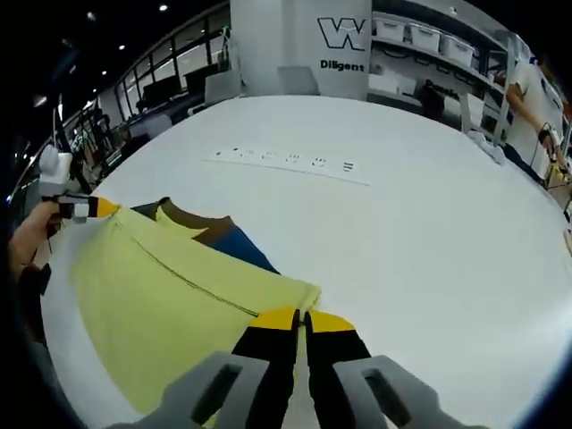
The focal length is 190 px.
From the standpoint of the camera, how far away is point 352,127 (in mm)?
381

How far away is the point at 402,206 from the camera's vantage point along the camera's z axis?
0.20m

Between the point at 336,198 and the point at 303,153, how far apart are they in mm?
123

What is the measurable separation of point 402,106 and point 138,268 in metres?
2.00

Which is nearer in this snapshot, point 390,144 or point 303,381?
point 303,381

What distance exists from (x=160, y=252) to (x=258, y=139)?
278 mm

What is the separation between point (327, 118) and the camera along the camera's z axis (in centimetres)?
42.8

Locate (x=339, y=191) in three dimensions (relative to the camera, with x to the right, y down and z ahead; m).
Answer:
(0.052, -0.038, 0.221)

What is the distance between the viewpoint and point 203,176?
0.875 ft

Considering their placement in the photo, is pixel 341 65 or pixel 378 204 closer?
pixel 378 204

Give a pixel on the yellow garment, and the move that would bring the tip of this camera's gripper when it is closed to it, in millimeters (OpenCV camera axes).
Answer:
[170, 295], offset (-122, 8, 3)

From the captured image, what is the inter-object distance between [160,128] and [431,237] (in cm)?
237.9

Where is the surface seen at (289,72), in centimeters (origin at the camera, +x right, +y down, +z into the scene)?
(-6.5, -141.0, 134.9)

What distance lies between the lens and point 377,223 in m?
0.18

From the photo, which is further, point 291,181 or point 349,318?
point 291,181

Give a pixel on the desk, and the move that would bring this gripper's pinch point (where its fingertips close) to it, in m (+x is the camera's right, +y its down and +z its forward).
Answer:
(429, 241), offset (0.130, -0.036, 0.036)

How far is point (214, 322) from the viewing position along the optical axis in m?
0.12

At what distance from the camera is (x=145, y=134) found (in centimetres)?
157.5

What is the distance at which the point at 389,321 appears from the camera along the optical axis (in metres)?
0.12
